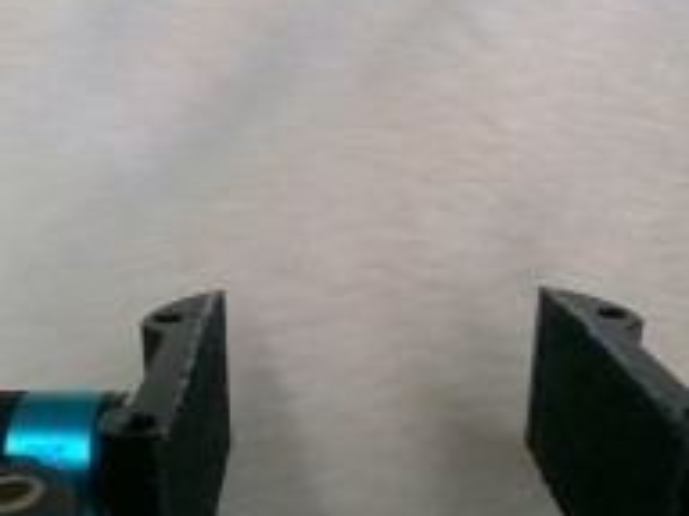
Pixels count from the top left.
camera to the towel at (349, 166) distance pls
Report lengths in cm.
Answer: 15.4 cm
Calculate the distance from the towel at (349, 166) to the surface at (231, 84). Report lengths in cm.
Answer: 3.2 cm
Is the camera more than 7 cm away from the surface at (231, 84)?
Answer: Yes
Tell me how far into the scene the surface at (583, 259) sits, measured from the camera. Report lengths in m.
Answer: 0.144 m
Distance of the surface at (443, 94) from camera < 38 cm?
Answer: Yes
